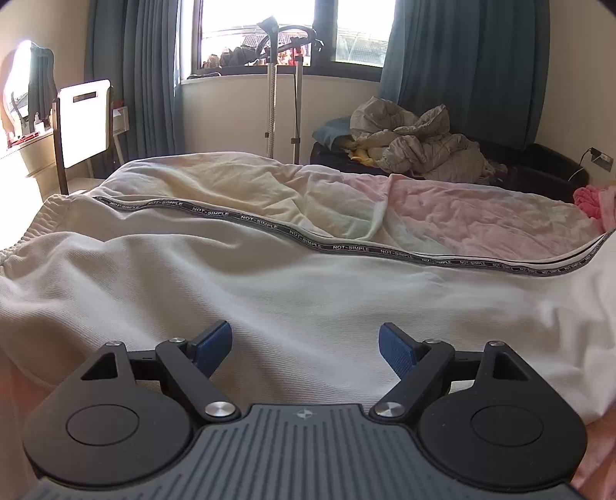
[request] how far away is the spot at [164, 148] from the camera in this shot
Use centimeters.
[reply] 152cm
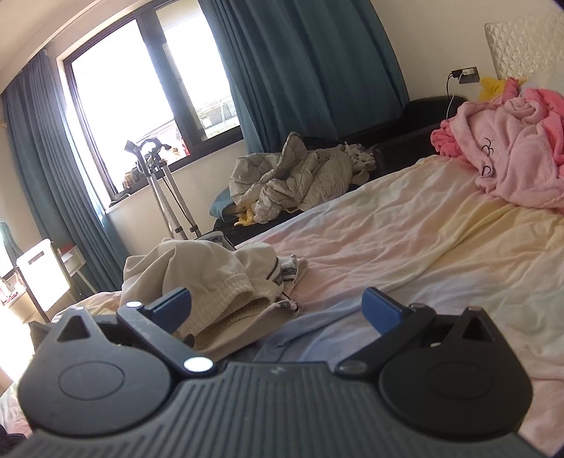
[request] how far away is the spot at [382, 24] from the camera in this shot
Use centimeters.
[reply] 139cm
